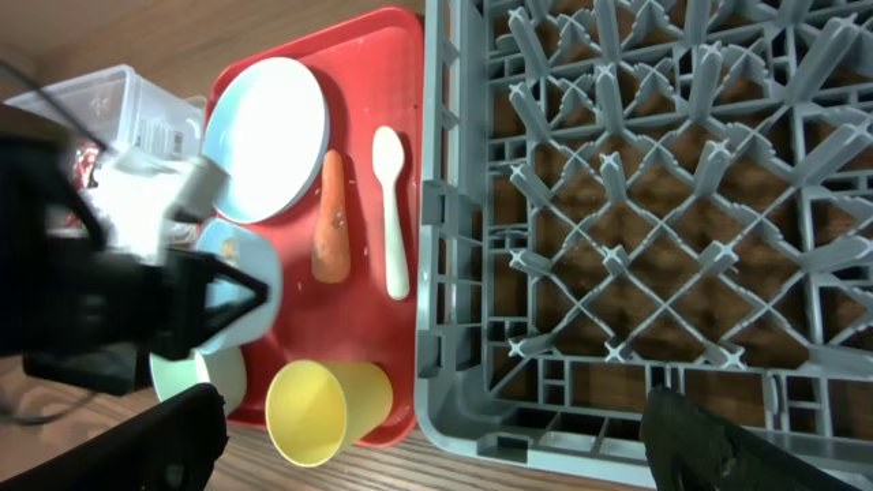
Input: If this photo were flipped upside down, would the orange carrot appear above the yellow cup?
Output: no
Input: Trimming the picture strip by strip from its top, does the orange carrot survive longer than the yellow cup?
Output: no
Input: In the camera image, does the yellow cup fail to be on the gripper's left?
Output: no
